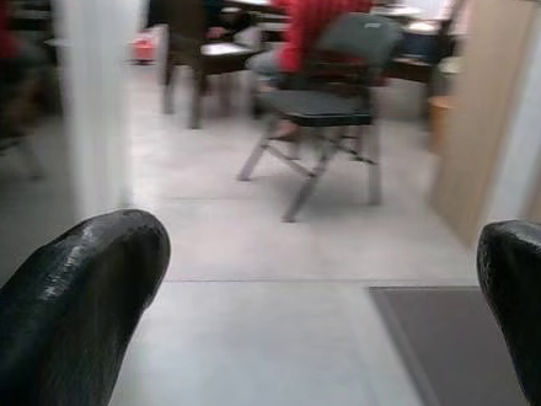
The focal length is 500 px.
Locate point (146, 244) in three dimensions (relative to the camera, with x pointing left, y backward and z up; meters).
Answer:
(0.024, -0.094, -0.008)

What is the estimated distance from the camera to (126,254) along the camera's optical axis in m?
0.09

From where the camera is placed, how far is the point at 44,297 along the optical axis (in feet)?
0.21

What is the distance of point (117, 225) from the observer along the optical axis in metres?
0.09

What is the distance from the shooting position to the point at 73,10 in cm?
100.3

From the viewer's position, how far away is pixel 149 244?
0.314 ft

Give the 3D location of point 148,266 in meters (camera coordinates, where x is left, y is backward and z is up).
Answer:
(0.024, -0.097, -0.013)

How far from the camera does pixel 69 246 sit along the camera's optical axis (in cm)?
7.7

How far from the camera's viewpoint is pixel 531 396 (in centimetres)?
8.6

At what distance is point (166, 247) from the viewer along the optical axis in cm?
10.8

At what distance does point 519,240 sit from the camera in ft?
0.29
